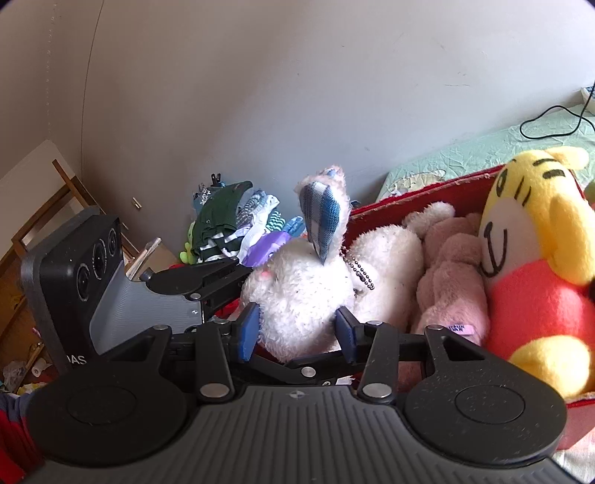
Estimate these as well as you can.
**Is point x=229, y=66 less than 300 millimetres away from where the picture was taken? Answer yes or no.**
no

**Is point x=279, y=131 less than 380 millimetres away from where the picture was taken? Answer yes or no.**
no

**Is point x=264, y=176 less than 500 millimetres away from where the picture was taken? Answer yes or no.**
no

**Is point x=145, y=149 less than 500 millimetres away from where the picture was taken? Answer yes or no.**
no

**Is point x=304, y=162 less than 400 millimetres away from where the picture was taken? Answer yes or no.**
no

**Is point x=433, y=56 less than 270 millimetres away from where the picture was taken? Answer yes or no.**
no

